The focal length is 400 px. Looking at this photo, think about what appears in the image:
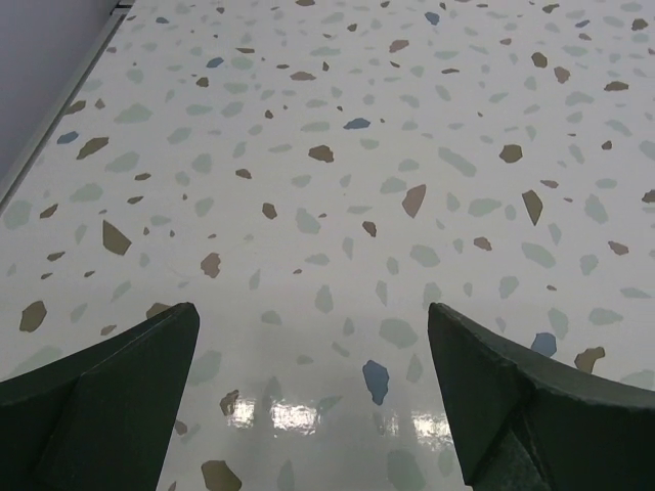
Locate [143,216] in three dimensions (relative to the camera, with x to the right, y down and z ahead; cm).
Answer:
(-12.5, -2.1, 26.0)

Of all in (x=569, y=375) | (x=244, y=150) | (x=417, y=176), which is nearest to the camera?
(x=569, y=375)

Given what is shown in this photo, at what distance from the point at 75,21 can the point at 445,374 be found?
47.2 cm

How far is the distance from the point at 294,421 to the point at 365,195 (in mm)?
142

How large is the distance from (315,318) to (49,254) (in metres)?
0.17

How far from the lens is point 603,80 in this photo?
0.31 meters

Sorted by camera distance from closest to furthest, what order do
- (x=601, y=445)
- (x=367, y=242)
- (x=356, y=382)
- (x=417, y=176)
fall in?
(x=601, y=445) < (x=356, y=382) < (x=367, y=242) < (x=417, y=176)

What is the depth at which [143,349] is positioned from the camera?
10.6 centimetres

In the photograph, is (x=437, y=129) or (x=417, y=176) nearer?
(x=417, y=176)

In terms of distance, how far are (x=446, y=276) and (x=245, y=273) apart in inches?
4.59

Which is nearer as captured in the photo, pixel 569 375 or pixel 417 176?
pixel 569 375

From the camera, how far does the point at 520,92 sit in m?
0.30

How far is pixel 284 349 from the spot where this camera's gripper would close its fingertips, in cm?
7.0

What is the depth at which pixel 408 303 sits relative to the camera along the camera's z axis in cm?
22.0

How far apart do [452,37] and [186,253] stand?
288mm

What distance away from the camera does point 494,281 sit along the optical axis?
0.22 metres

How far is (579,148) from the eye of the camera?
0.893 feet

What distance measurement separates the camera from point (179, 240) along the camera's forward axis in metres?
0.25

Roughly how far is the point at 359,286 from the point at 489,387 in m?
0.13

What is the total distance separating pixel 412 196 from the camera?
0.26 m

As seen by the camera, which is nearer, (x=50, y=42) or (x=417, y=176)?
(x=417, y=176)

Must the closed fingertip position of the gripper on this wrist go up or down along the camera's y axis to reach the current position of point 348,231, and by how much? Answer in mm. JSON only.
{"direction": "up", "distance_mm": 35}

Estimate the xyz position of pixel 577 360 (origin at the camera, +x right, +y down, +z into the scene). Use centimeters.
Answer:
(12.3, 5.7, 20.0)

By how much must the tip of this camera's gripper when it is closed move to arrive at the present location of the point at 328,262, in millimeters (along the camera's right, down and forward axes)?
(5, -16, 87)

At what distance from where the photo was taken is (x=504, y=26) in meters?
0.35

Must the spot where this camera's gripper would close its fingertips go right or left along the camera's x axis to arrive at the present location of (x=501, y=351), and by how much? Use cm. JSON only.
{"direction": "right", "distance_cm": 4.9}

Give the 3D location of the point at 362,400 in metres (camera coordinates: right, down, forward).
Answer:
(0.014, 0.074, 0.195)
